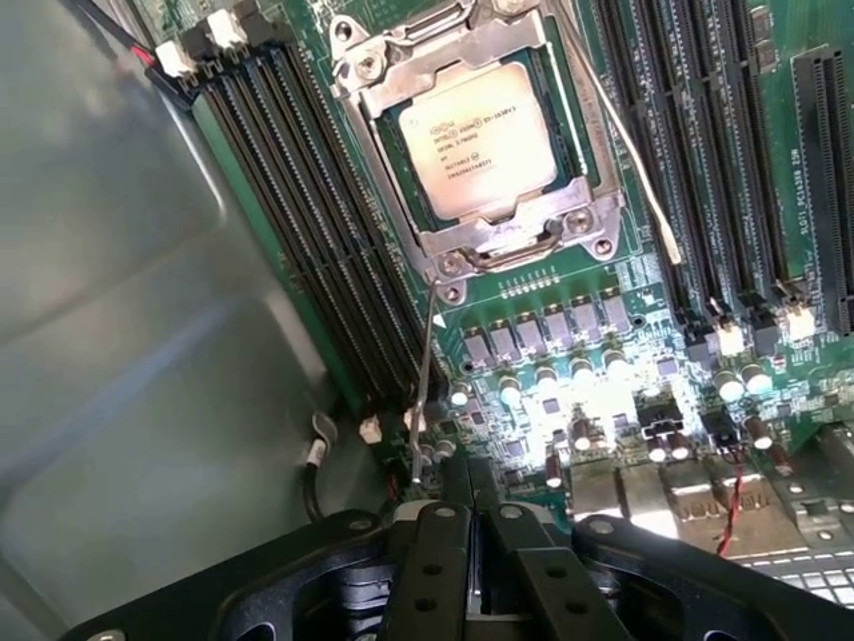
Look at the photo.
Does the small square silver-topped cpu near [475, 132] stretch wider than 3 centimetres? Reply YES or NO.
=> YES.
